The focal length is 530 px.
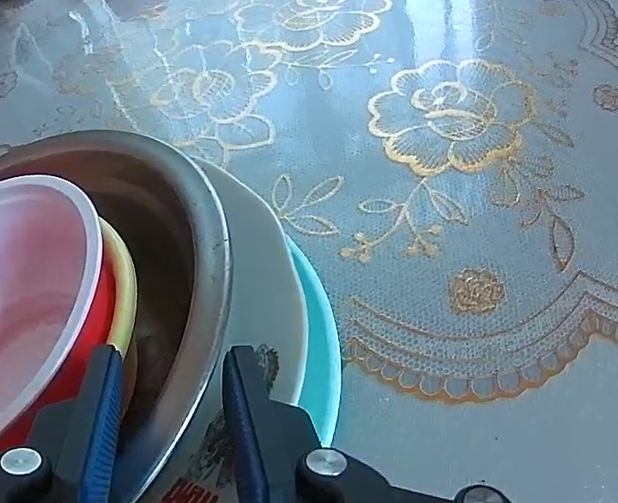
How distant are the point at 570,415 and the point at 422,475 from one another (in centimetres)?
5.6

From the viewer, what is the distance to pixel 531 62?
272 mm

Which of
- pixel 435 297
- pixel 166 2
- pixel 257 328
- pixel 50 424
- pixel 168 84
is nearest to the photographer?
pixel 50 424

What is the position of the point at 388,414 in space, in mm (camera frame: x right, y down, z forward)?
(30, 56, 178)

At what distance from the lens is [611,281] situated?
18.9 cm

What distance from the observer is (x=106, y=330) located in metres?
0.125

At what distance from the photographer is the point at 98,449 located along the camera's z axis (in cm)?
8.1

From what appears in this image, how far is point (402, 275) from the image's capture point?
8.32 inches

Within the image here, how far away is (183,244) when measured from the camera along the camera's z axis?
0.145 metres

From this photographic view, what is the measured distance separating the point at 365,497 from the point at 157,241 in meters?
0.105

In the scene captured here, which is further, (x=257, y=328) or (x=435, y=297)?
(x=435, y=297)

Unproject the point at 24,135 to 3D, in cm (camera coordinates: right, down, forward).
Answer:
(-20.2, -8.4, 33.2)

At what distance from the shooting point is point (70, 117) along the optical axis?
332 mm

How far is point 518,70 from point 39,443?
286mm

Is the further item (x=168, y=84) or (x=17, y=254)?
(x=168, y=84)

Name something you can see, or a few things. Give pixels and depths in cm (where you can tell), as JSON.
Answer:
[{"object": "teal plate", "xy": [320, 350]}, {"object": "basin", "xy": [209, 308], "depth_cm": 12.0}]

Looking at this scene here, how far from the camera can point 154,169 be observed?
16.0 cm

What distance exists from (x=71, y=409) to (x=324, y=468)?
0.048 meters
